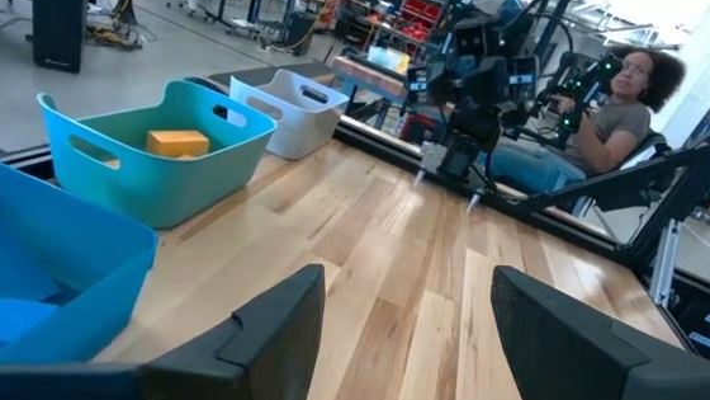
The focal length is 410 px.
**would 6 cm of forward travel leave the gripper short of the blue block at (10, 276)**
yep

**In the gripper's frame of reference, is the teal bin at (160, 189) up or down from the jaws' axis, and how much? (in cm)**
down 4.0 cm

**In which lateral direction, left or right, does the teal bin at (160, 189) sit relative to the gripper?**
left

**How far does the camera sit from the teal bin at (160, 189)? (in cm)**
33.5 cm

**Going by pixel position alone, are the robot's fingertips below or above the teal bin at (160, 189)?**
below

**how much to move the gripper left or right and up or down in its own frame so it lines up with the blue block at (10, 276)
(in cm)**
left 24.3 cm; down 6.9 cm

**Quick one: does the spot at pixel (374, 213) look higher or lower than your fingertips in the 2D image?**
higher

